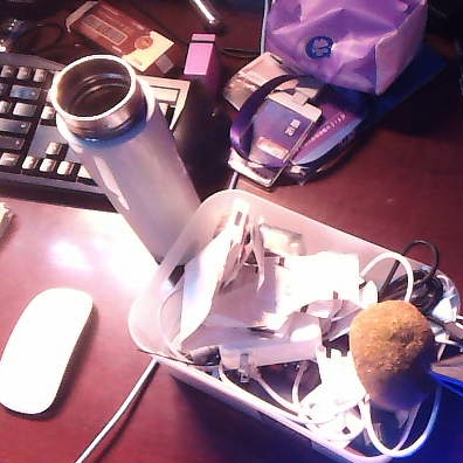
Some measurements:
To grasp the white mouse, the gripper must open about six centimetres.
In this image, the depth of the white mouse is roughly forty-eight centimetres.
In the real world, the longest dimension of the white mouse is about eleven centimetres.
